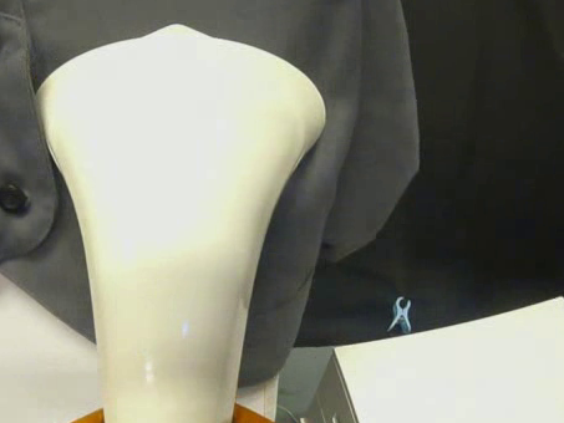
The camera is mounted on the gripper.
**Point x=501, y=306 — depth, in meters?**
Estimated at 1.298 meters.

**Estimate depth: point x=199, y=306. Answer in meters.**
Around 0.113 meters.

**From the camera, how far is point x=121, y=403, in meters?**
The depth is 0.101 meters.

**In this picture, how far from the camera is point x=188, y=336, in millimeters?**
Depth: 109 millimeters.

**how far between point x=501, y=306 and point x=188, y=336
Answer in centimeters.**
approx 151.6 centimeters

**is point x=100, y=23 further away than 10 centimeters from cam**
yep

